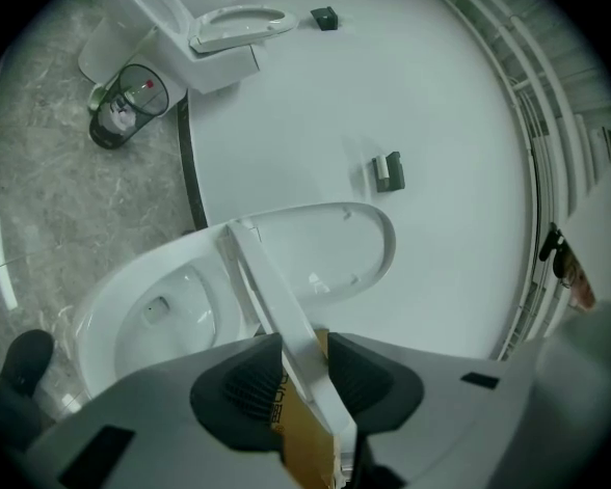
Looking through the camera, the spot at <298, 134> is about 28 inches away.
The camera depth at the spot at <195, 197> is 31 inches.
The spot at <320, 148> has a depth from the camera of 28 inches.
The distance from the camera to the spot at <408, 126> is 26 inches.
The spot at <355, 291> is at a depth of 24 inches.
